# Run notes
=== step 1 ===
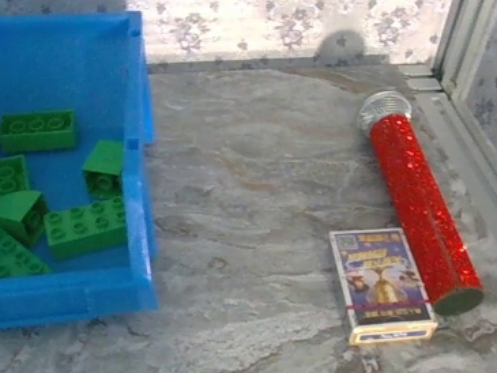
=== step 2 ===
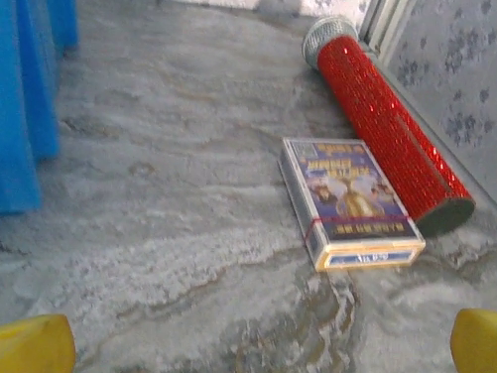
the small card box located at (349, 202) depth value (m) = 0.217
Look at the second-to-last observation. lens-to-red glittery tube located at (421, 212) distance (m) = 0.404
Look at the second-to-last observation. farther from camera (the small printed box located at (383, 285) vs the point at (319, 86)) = point at (319, 86)
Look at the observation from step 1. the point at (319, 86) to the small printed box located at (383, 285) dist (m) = 0.276
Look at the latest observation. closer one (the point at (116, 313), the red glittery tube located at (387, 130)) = point at (116, 313)
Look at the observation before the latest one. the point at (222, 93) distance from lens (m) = 0.571
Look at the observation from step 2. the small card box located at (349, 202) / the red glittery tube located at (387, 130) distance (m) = 0.067
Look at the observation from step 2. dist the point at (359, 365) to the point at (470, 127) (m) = 0.322
